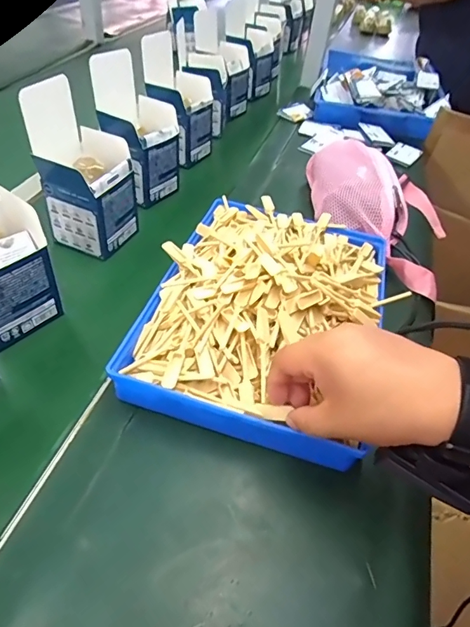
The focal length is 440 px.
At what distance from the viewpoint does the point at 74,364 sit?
49.1cm

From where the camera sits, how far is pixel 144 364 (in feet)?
1.335

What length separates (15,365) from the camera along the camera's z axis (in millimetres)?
454

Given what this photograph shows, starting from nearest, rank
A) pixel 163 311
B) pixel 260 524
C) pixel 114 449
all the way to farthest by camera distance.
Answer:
pixel 260 524
pixel 114 449
pixel 163 311

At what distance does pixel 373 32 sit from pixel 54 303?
5.402 feet

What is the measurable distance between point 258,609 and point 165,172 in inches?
21.76

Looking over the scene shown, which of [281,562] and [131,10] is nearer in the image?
[281,562]

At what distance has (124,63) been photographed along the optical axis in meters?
0.630

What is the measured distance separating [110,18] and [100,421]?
156.9cm

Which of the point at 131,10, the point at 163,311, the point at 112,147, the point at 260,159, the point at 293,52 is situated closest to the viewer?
the point at 163,311

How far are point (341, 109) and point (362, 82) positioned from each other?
81 mm

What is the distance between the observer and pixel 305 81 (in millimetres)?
1062

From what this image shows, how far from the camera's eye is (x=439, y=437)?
0.280 meters

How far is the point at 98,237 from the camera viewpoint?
53.9 centimetres

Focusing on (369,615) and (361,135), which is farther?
(361,135)

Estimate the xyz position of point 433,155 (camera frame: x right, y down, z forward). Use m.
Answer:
(0.399, -0.318, 0.888)

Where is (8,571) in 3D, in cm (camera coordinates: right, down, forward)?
(-15.6, 17.7, 30.3)

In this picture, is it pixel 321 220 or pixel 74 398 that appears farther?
pixel 321 220

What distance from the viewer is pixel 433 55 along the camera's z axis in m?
1.308

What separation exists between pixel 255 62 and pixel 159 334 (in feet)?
2.599

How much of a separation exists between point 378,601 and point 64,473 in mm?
254

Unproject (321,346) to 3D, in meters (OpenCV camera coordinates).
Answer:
(0.061, 0.023, 0.313)

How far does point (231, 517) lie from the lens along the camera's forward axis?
1.144ft
